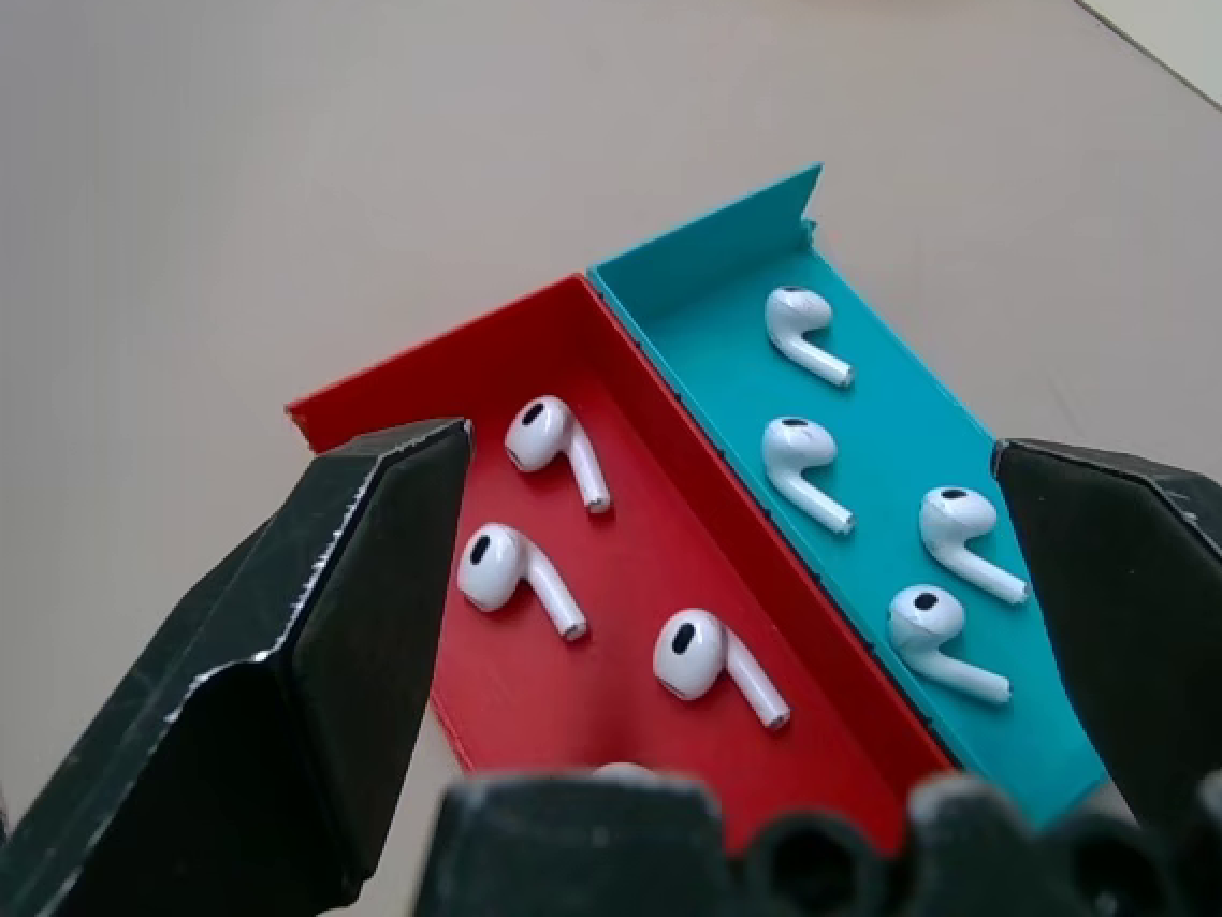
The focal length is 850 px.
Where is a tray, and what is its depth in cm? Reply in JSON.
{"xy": [527, 701], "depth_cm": 17.6}
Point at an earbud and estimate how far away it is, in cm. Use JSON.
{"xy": [694, 647], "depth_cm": 17.3}
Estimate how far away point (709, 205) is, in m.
0.255
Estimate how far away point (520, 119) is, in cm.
27.0
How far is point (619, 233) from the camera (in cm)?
24.7
